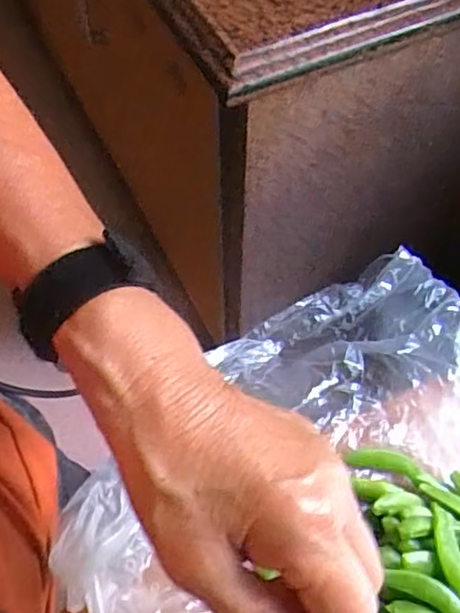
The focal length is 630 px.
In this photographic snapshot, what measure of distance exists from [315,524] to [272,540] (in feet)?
0.05

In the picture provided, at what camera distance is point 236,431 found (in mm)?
231

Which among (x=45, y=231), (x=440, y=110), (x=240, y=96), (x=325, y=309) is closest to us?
(x=45, y=231)

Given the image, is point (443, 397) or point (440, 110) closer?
point (443, 397)

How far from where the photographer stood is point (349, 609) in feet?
0.72

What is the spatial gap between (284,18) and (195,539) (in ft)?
1.68

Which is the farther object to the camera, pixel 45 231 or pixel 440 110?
pixel 440 110

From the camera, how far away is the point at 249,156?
65.4cm

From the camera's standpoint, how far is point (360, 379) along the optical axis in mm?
422

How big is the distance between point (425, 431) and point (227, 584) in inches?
8.66

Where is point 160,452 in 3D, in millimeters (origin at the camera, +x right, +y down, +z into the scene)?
(-24, 51, 226)

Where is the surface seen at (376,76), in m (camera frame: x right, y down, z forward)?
(0.153, -0.240, 0.637)

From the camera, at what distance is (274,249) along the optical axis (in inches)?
33.58

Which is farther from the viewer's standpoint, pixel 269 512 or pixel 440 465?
pixel 440 465

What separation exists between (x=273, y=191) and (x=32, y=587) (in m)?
0.52

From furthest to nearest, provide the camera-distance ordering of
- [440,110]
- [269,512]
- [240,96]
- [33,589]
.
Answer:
1. [440,110]
2. [240,96]
3. [33,589]
4. [269,512]

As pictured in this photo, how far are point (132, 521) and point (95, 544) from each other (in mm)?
25

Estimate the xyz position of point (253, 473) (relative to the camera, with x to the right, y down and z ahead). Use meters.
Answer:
(0.008, 0.057, 0.220)

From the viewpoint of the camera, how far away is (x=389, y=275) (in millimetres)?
476

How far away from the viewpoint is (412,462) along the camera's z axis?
15.60 inches

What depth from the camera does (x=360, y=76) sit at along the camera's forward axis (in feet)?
2.05

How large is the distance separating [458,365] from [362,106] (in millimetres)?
378

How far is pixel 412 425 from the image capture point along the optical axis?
1.326ft
